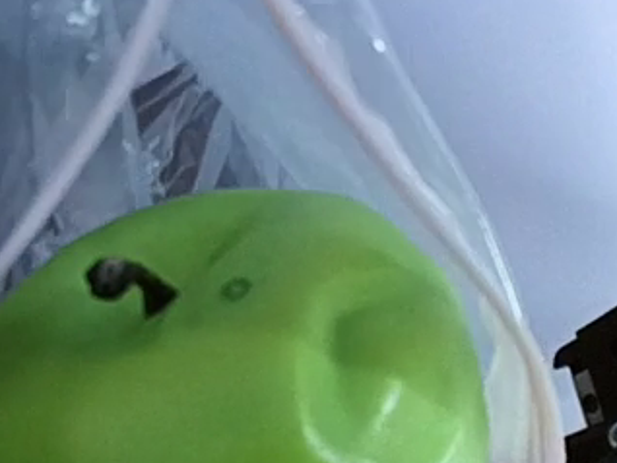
A straight line from the surface at [262, 256] to the surface at [493, 117] would be 0.527 meters long.
The camera is separated from the surface at [6, 336] by 0.071 meters.
The distance from the surface at [422, 403] to the surface at [503, 223] is 0.555 meters.
The image puts the surface at [88, 295] at a depth of 0.075 meters.
The real-world distance between the surface at [324, 339] and the surface at [88, 295] is approximately 0.029 meters.
